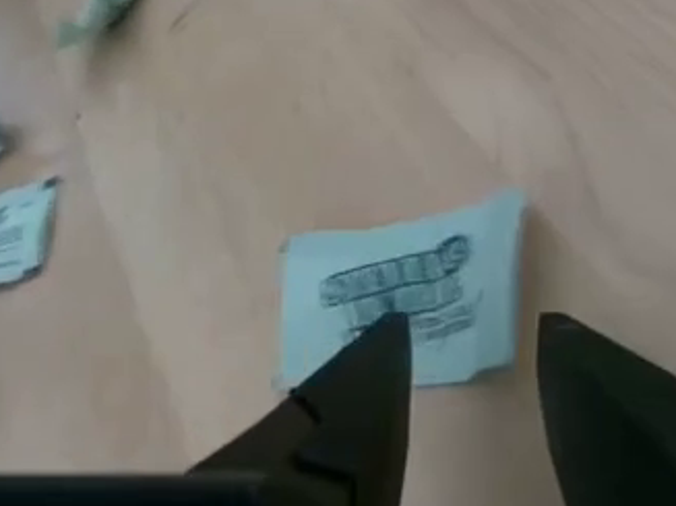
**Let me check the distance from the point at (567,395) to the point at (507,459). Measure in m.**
about 0.028 meters

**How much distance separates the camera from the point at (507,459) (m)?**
about 0.111 meters

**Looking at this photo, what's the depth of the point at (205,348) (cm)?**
about 16.2 centimeters

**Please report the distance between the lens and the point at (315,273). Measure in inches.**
about 5.8 inches

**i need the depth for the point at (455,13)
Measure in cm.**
about 14.7 centimeters

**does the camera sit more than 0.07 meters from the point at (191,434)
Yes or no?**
yes

